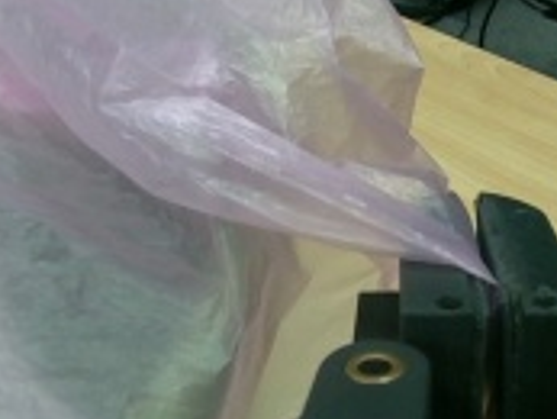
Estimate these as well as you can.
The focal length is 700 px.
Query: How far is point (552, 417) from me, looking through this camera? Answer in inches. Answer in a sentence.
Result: Relative to the camera, point (552, 417) sits at a depth of 2.9 inches.
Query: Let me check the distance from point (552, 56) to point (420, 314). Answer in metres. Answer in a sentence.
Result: Measured in 3D, the distance from point (552, 56) to point (420, 314) is 1.668 metres.
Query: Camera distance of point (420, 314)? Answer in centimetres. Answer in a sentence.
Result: From the viewpoint of this photo, point (420, 314) is 7.6 centimetres away.
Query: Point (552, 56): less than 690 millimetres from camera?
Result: no
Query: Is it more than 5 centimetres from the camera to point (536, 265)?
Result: yes
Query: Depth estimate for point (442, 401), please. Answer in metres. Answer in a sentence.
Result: From the lens, point (442, 401) is about 0.076 metres away.
